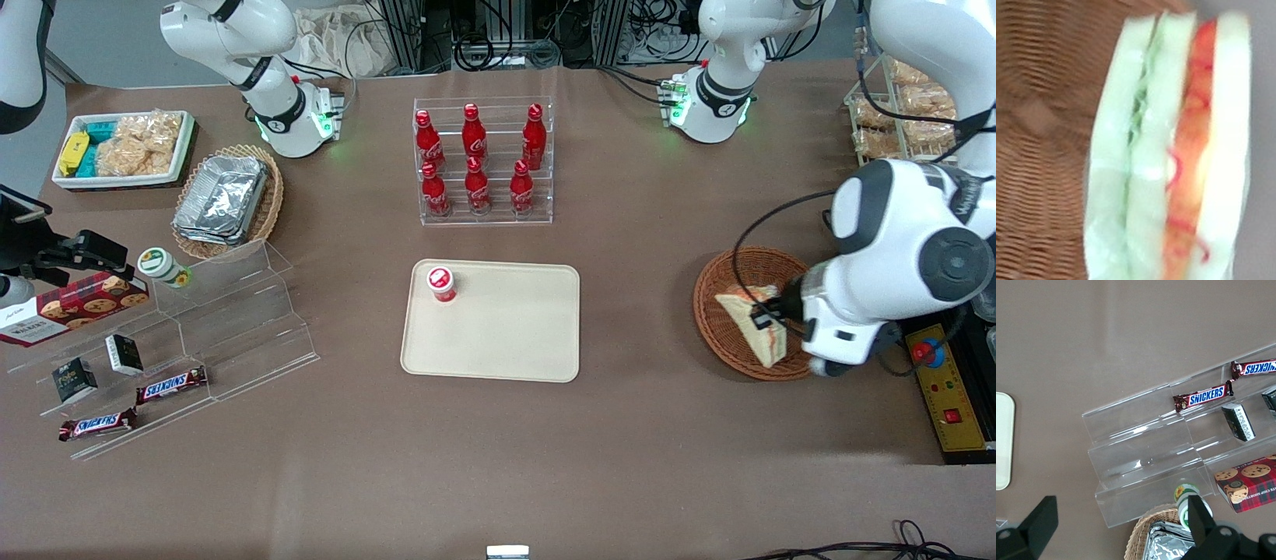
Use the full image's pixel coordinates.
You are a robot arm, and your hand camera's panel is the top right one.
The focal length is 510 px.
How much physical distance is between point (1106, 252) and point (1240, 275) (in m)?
0.32

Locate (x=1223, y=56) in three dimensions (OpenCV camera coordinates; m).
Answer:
(0.025, -0.024, 0.142)

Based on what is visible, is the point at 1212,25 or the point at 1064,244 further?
the point at 1064,244

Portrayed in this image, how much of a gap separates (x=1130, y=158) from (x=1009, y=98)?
0.29 meters

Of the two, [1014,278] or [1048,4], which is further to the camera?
[1014,278]

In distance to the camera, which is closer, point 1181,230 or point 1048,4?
point 1181,230

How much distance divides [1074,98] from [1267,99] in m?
0.15

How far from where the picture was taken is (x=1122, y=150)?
0.14 m

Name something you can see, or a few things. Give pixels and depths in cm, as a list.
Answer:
- sandwich (1172, 203): 13.2 cm

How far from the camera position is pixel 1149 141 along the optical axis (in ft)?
0.45

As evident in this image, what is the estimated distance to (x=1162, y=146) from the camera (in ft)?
0.45

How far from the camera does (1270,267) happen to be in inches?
16.63

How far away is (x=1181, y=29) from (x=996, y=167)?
12.00 inches

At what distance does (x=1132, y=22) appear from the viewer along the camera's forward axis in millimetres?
159

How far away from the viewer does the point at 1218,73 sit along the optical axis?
0.14 metres

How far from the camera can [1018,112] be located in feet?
1.36

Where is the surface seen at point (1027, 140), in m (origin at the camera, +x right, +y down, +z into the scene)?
(-0.083, 0.000, 0.418)

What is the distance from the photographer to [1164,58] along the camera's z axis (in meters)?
0.15
